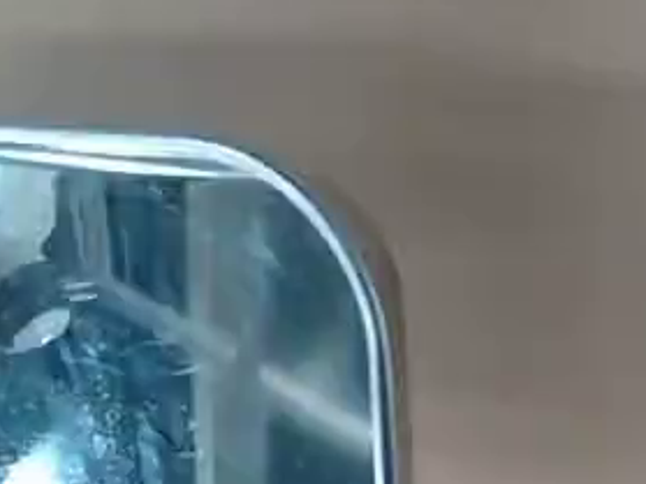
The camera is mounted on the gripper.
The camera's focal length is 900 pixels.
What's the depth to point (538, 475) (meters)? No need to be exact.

0.49 m

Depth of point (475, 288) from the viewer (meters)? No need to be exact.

0.46 m

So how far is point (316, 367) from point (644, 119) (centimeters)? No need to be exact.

28 cm

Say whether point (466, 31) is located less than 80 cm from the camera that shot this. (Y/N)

Y

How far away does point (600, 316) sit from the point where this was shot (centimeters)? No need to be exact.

44 cm

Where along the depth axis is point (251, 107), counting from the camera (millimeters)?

465 mm

